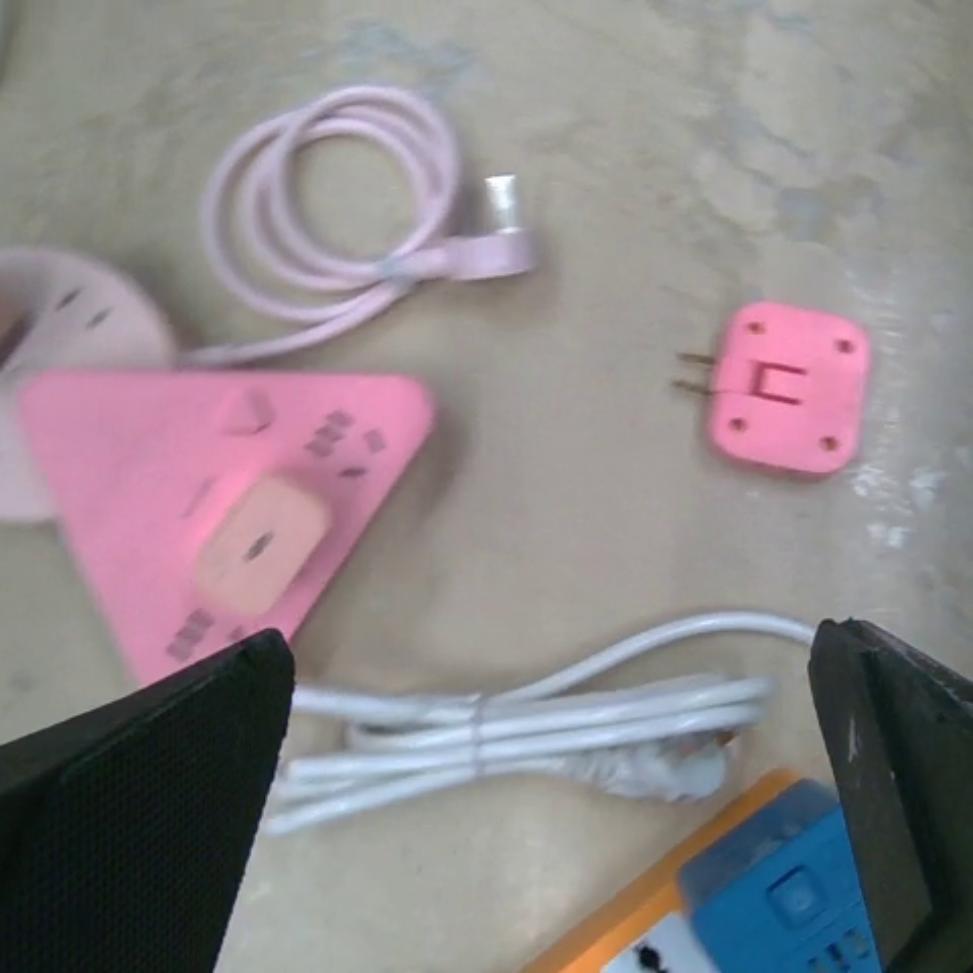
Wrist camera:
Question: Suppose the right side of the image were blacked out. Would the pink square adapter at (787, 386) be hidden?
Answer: yes

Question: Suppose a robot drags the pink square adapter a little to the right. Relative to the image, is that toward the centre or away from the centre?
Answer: away from the centre

